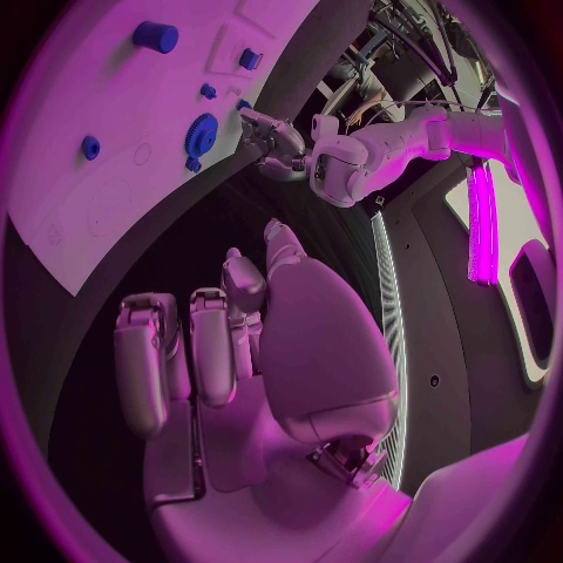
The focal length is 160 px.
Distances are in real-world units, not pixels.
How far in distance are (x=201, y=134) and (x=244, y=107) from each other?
0.337 feet

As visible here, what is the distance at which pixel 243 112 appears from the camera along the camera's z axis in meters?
0.215

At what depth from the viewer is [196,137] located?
0.565ft

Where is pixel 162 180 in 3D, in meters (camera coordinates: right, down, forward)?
(-0.167, -0.118, 0.177)

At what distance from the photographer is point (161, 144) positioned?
13.5 centimetres

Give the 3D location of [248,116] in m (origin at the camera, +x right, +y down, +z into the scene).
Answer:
(-0.050, -0.231, 0.218)

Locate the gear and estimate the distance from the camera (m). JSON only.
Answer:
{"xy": [199, 131], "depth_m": 0.170}

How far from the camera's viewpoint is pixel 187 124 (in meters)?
0.150

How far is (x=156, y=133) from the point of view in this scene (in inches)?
4.60

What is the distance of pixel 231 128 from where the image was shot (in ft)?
0.828

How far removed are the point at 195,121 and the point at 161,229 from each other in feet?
0.635

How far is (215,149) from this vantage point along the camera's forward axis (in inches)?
10.14

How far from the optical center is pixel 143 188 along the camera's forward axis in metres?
0.151
